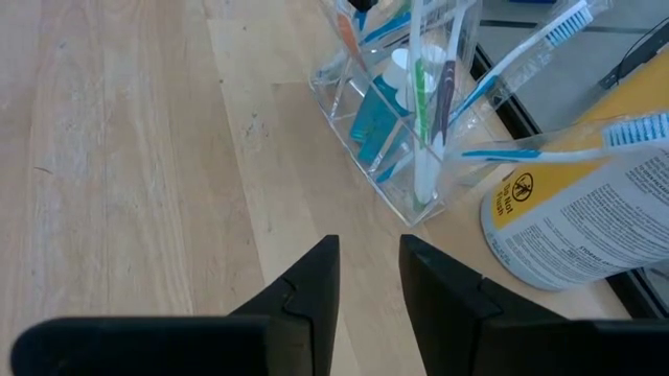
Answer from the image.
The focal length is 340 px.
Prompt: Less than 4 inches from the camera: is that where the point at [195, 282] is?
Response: nope

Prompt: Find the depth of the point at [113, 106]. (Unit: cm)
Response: 27

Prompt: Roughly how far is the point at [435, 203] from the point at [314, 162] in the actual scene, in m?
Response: 0.11

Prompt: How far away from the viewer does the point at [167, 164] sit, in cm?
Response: 26

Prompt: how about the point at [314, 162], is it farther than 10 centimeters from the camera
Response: yep

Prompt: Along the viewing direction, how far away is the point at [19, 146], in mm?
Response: 239

